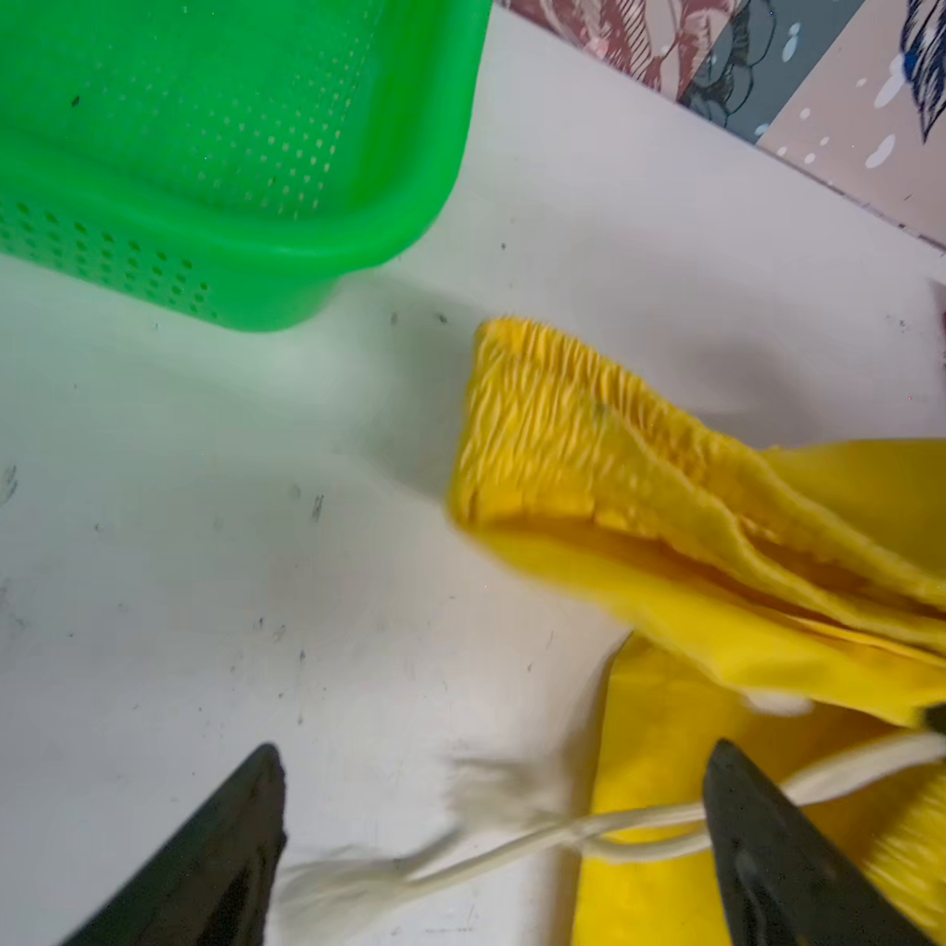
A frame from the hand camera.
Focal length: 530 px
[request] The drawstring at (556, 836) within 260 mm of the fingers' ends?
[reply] yes
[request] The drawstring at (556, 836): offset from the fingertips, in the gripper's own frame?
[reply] 27 mm to the right, 128 mm down, 63 mm forward
